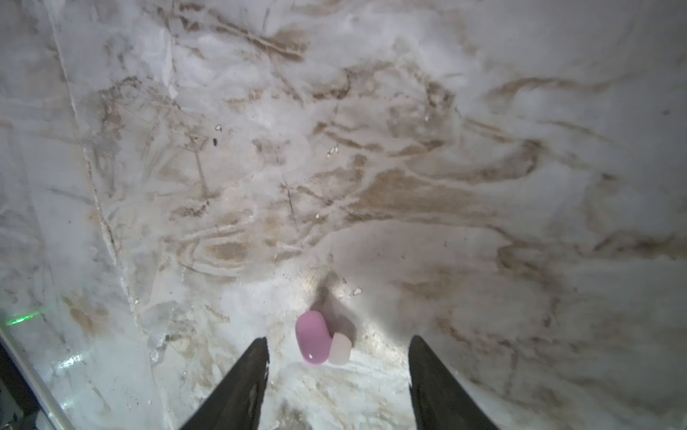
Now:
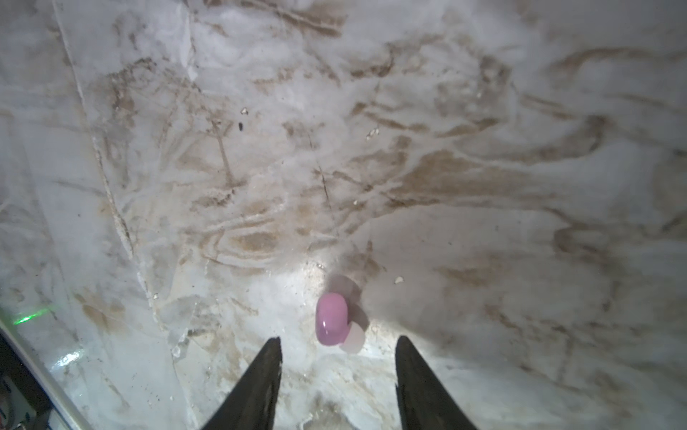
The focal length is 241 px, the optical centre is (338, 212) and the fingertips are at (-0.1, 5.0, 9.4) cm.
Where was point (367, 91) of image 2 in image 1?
[327, 112]
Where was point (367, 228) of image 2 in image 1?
[328, 241]
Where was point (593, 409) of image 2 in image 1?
[539, 423]
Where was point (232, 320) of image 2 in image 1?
[205, 327]
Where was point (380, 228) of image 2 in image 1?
[340, 241]
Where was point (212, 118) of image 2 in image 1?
[190, 133]
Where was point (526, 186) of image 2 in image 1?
[470, 205]
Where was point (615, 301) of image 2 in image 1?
[555, 317]
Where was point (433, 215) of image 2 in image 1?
[388, 230]
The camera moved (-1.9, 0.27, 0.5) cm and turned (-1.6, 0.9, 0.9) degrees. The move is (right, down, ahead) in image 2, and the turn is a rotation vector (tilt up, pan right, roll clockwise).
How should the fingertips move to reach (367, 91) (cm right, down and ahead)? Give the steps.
Same point in image 1: (327, 112)
Lens distortion: small
Without the rotation = (327, 112) rotated by (1.6, -0.9, -0.9) degrees = (321, 104)
Disparity in x = 321 − 367 = -46 px
Pixels from centre = 321 − 338 = -17 px
Depth = (focal length × move right − pixels from centre × move ahead) / disparity = (241 × (-1.9) − (-17) × 0.5) / (-46) = (-457.9 − (-8.5)) / (-46) = -449.4 / (-46) = 9.8 cm
Right of the camera ≈ 1.2 cm
Down from the camera ≈ -4.6 cm
From the fingertips = (right, down, depth) − fingertips = (1.2, -4.6, 9.8) − (-0.1, 5.0, 9.4) = (1.3, -9.6, 0.4) cm
Between the fingers? no
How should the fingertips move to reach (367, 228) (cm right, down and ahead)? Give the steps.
Same point in image 1: (328, 241)
Lens distortion: small
Without the rotation = (328, 241) rotated by (1.6, -0.9, -0.9) degrees = (325, 234)
Disparity in x = 325 − 367 = -42 px
Pixels from centre = 325 − 338 = -13 px
Depth = (focal length × move right − pixels from centre × move ahead) / disparity = (241 × (-1.9) − (-13) × 0.5) / (-42) = (-457.9 − (-6.5)) / (-42) = -451.4 / (-42) = 10.7 cm
Right of the camera = (x − centre x) × depth / focal length = (367 − 338) × 10.7 / 241 = 1.3 cm
Down from the camera = (y − centre y) × depth / focal length = (228 − 212) × 10.7 / 241 = 0.7 cm
From the fingertips = (right, down, depth) − fingertips = (1.3, 0.7, 10.7) − (-0.1, 5.0, 9.4) = (1.4, -4.3, 1.3) cm
Between the fingers? no
